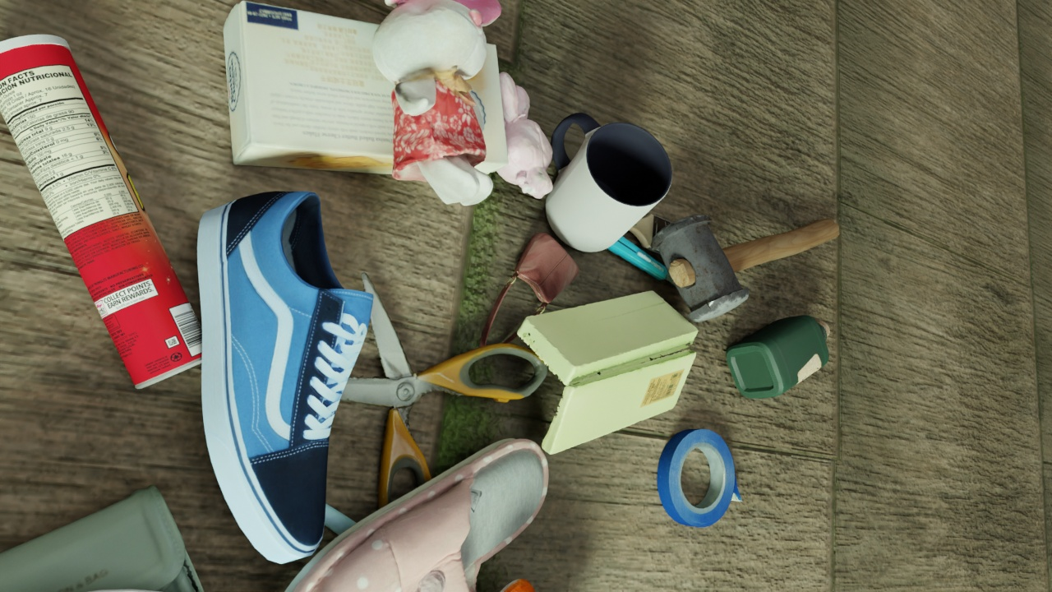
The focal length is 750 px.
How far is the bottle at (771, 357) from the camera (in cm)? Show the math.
Edge pixels: (734, 381), (827, 330)
True size ≈ 11.4 cm
Apparent size = √((827 - 734)² + (381 - 330)²) = 106 px
Distance from the camera = focal length · true size / apparent size = 750 · 11.4 / 106 = 80.7 cm
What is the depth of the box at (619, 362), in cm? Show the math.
Edge pixels: (542, 361), (697, 328)
True size ≈ 13.9 cm
Apparent size = √((697 - 542)² + (361 - 328)²) = 158 px
Distance from the camera = focal length · true size / apparent size = 750 · 13.9 / 158 = 66.0 cm
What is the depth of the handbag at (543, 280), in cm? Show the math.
Edge pixels: (561, 245), (480, 346)
True size ≈ 11.2 cm
Apparent size = √((561 - 480)² + (346 - 245)²) = 129 px
Distance from the camera = focal length · true size / apparent size = 750 · 11.2 / 129 = 65.1 cm
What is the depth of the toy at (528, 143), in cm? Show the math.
Edge pixels: (502, 72), (540, 199)
True size ≈ 11.5 cm
Apparent size = √((540 - 502)² + (199 - 72)²) = 133 px
Distance from the camera = focal length · true size / apparent size = 750 · 11.5 / 133 = 64.8 cm
